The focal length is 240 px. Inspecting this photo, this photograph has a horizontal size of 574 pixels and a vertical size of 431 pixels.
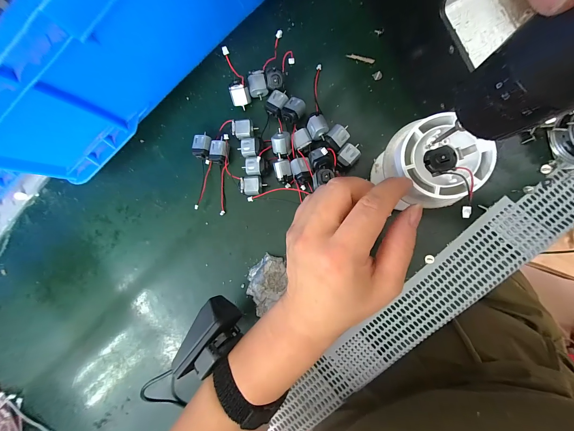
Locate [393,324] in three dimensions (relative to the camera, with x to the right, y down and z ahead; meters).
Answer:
(0.104, 0.106, 0.236)

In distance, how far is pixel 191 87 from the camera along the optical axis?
0.271m

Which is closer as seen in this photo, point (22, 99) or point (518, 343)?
point (22, 99)

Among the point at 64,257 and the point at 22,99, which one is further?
the point at 64,257

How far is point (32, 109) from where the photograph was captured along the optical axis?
18.5cm

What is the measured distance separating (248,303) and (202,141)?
18.2cm

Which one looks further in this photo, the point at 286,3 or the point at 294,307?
the point at 286,3

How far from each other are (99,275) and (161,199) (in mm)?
131

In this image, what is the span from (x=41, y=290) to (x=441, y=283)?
1.593 feet

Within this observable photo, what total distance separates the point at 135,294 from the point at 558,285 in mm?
984

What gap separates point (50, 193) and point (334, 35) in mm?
385

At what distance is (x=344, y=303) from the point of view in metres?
0.141

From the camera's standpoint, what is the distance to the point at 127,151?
11.33 inches

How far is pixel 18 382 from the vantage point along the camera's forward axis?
333 mm

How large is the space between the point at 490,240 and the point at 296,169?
18.8 centimetres

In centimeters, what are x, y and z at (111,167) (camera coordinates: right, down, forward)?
(-21.3, -5.9, 29.3)

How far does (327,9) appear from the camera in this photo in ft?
0.815

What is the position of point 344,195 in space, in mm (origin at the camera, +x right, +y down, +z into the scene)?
(34, -12, 143)

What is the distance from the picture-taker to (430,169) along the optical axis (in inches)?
6.42

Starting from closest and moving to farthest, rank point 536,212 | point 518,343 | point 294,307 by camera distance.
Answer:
point 294,307 < point 536,212 < point 518,343

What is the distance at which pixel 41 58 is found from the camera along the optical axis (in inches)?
6.54

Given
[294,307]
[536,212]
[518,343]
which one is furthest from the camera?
[518,343]

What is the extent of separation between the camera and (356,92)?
24.6cm
